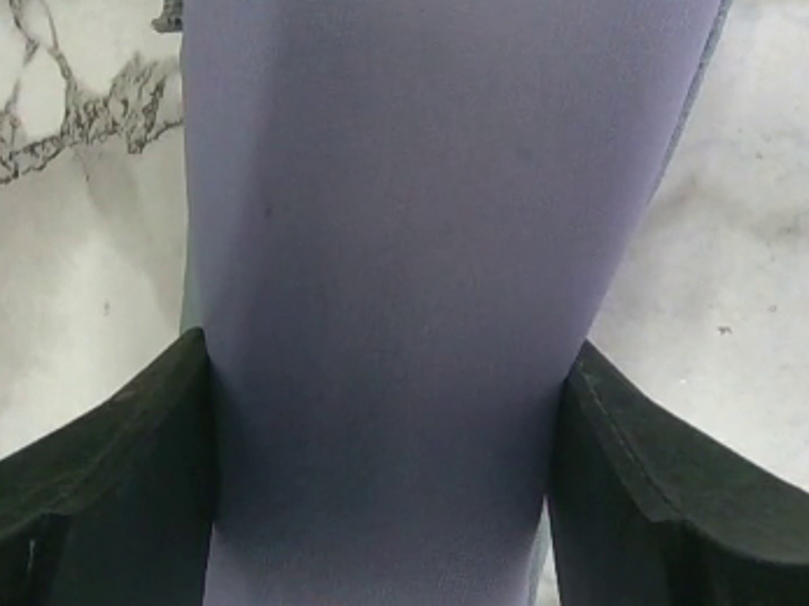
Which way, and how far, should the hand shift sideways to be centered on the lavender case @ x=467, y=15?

Right by 0.010 m.

